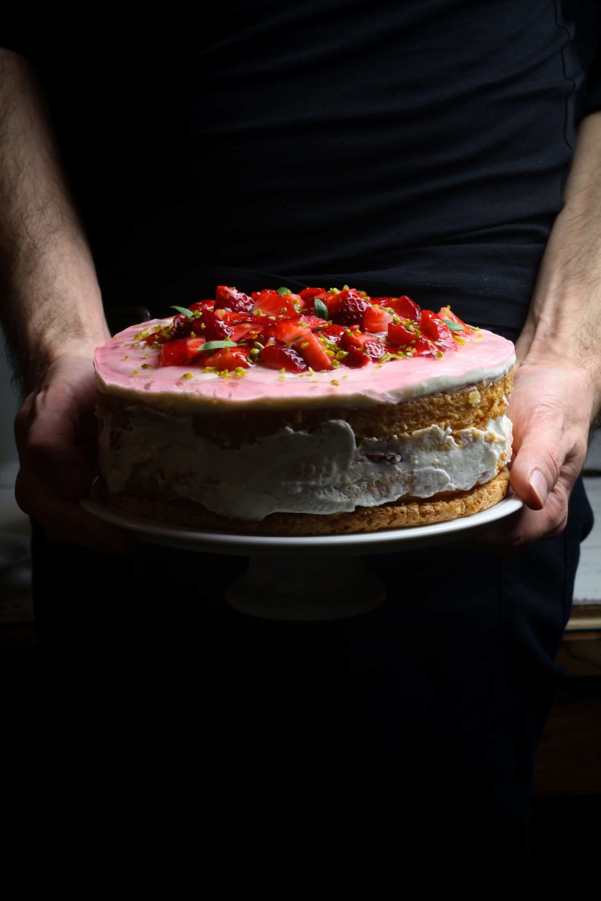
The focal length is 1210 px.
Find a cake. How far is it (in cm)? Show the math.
Pixel: (304, 415)
Edge pixels: (98, 415), (506, 415)
Size in pixels = 506 − 98 = 408 px
Physical size ≈ 25.4 cm
Depth = focal length × physical size / size in pixels = 1210 × 25.4 / 408 = 75.3 cm
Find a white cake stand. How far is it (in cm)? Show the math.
Pixel: (301, 559)
Edge pixels: (81, 504), (514, 512)
Size in pixels = √((514 − 81)² + (512 − 504)²) = 433 px
Physical size ≈ 28.6 cm
Depth = focal length × physical size / size in pixels = 1210 × 28.6 / 433 = 79.9 cm
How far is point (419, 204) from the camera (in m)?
0.95
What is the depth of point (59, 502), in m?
0.81
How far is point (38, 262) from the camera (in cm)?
97.0
